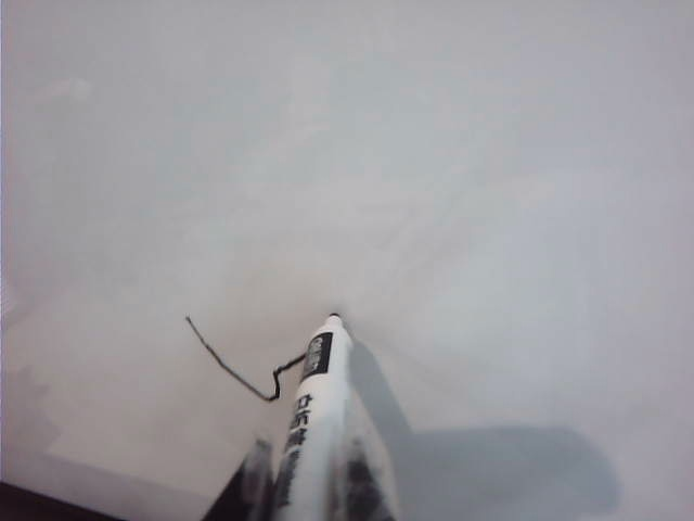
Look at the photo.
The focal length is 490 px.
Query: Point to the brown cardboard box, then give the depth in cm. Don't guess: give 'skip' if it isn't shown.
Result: skip
